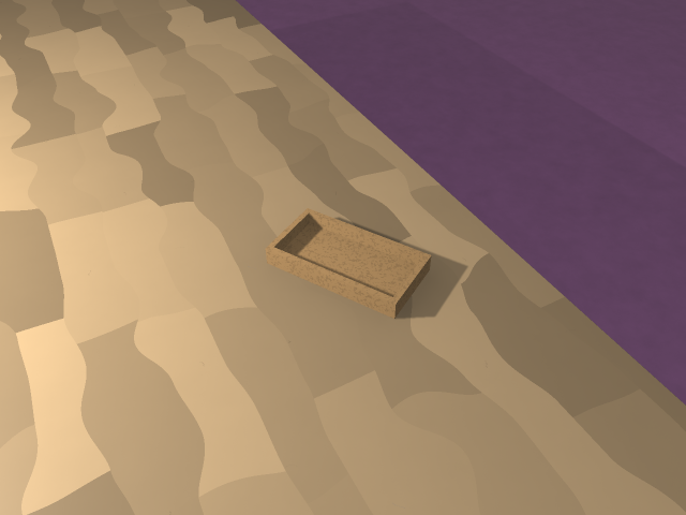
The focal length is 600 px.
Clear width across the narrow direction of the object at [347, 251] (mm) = 60
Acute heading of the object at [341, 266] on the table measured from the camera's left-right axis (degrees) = 31
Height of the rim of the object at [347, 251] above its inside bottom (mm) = 13
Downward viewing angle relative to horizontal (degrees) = 43
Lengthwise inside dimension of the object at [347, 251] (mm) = 126
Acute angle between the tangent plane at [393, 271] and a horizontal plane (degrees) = 0
